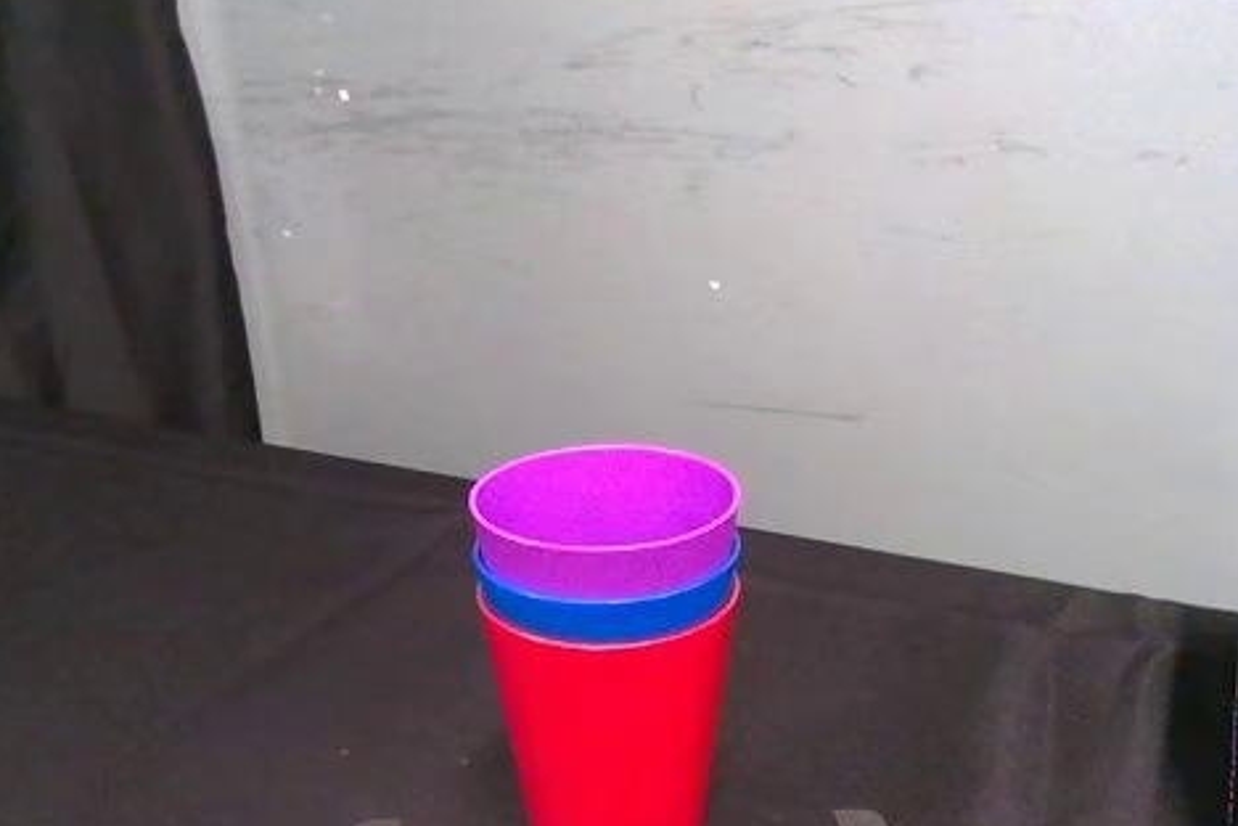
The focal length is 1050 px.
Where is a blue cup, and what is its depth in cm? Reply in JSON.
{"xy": [649, 618], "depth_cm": 22.5}
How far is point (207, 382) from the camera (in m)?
0.933
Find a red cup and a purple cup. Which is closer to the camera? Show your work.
Red cup: at (612, 724), depth ≈ 23.5 cm
Purple cup: at (601, 520), depth ≈ 27.3 cm
Comparison: 23.5 < 27.3
Closer: red cup
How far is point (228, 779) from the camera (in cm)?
32.3
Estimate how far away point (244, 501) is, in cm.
53.2
